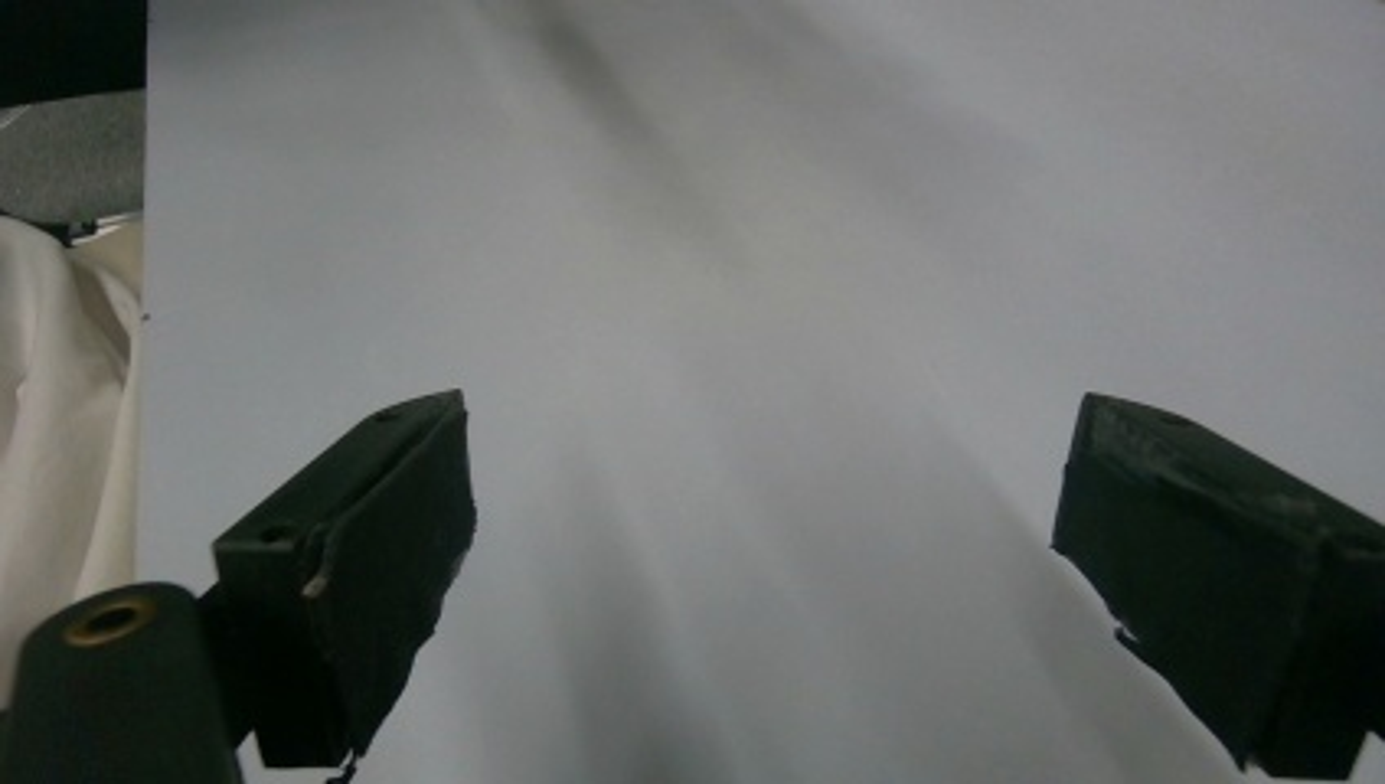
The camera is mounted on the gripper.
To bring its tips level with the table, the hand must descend 5.2 centimetres.
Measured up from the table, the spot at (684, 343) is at 0.0 centimetres.
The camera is 14.7 centimetres above the table.
